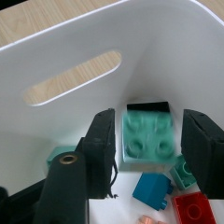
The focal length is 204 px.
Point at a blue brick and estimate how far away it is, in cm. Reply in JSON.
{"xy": [153, 189], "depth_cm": 19.6}
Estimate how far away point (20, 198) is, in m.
0.061
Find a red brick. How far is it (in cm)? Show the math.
Position in the image: (192, 210)
Edges: (176, 213), (210, 206)
Span in the image = √((210 − 176)² + (213 − 206)²) = 35 px
Real span ≈ 3.2 cm
Distance from the camera = focal length × real span / span in the image = 204 × 3.2 / 35 = 18.7 cm
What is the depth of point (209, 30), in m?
0.128
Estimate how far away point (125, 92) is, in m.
0.217
